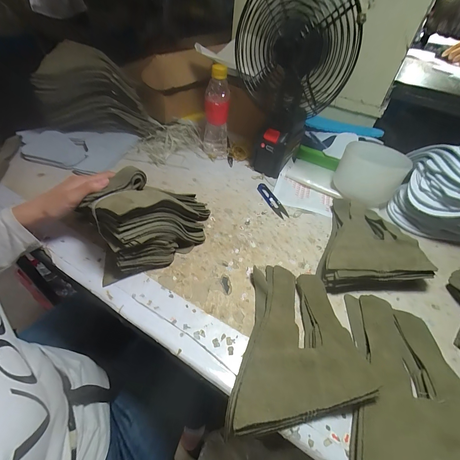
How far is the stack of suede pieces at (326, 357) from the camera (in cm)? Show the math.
Opposite edges: (275, 265), (274, 432)
Actual size ≈ 20.7 cm
Size in pixels = √((275 - 274)² + (432 - 265)²) = 167 px
Focal length ≈ 250 px
Distance = focal length × actual size / size in pixels = 250 × 20.7 / 167 = 31.0 cm
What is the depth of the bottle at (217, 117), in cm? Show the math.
Opposite edges: (218, 63), (214, 158)
Actual size ≈ 21.9 cm
Size in pixels = √((218 - 214)² + (158 - 63)²) = 95 px
Distance = focal length × actual size / size in pixels = 250 × 21.9 / 95 = 57.6 cm
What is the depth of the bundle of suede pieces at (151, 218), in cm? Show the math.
Opposite edges: (106, 249), (209, 212)
Actual size ≈ 16.8 cm
Size in pixels = √((209 - 106)² + (249 - 212)²) = 109 px
Distance = focal length × actual size / size in pixels = 250 × 16.8 / 109 = 38.5 cm
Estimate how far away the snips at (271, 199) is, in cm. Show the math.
Opposite edges: (260, 183), (288, 217)
Actual size ≈ 9.1 cm
Size in pixels = √((288 - 260)² + (217 - 183)²) = 44 px
Distance = focal length × actual size / size in pixels = 250 × 9.1 / 44 = 51.7 cm
